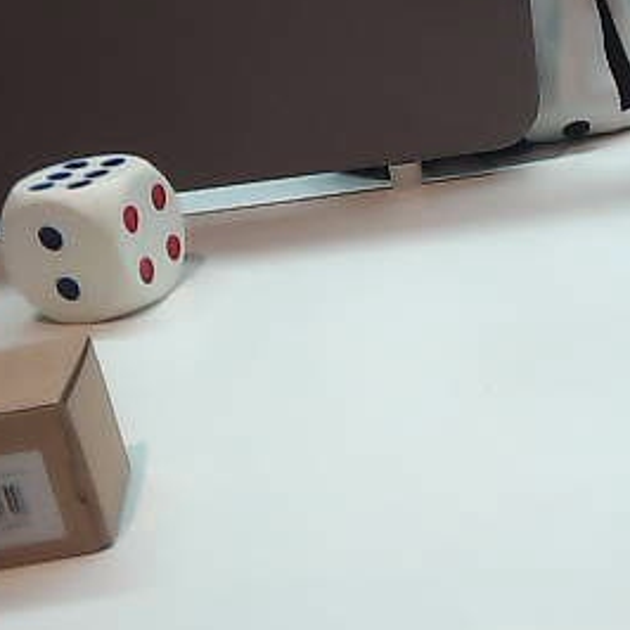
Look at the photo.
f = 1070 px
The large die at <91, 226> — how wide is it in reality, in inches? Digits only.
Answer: 4.2
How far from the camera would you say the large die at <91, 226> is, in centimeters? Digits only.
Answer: 61.6
